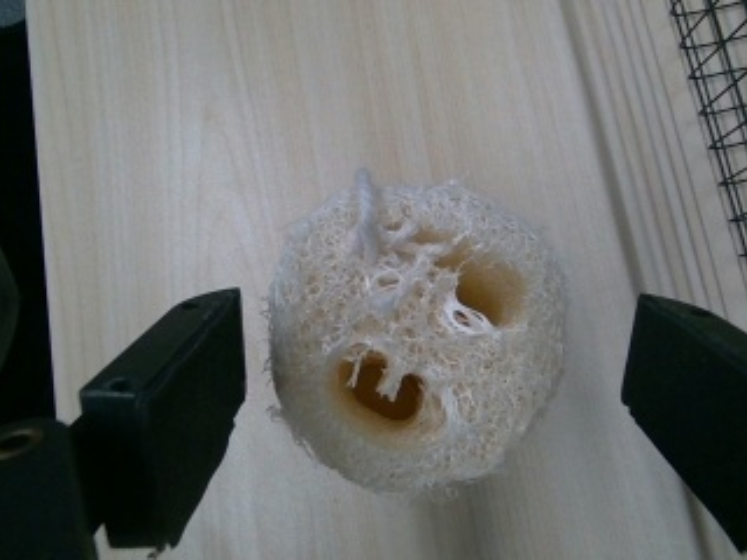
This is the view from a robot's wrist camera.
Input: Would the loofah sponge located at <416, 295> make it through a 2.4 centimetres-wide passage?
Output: no
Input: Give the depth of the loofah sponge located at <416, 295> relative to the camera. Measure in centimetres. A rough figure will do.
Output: 10
